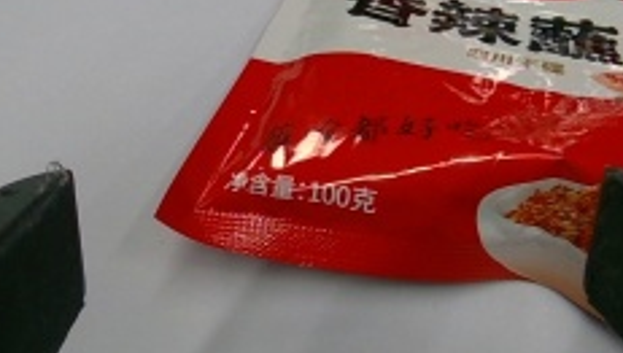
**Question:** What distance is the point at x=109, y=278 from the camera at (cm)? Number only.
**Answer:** 14.8

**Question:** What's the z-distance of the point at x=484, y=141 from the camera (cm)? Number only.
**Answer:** 13.7

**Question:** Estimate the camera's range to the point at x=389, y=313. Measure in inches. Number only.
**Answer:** 5.5

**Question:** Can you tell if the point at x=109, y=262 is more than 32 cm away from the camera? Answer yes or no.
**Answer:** no

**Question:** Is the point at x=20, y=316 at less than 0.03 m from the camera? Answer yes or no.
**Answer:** no

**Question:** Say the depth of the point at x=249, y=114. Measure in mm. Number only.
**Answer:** 157

